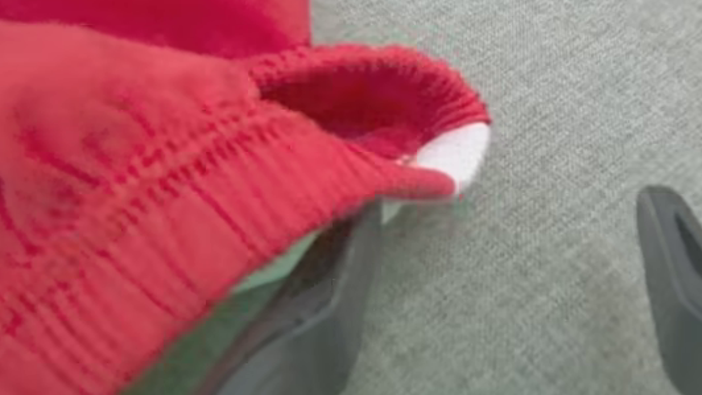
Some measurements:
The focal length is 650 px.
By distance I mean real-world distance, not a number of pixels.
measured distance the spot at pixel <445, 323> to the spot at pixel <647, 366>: 0.037m
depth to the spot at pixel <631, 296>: 0.115m
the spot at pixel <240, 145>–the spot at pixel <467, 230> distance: 0.052m
